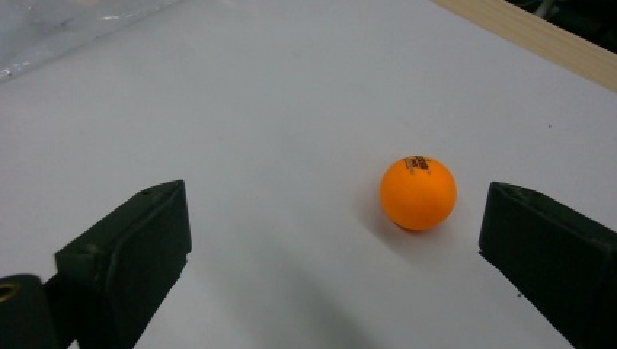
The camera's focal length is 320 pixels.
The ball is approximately 4 cm in width.
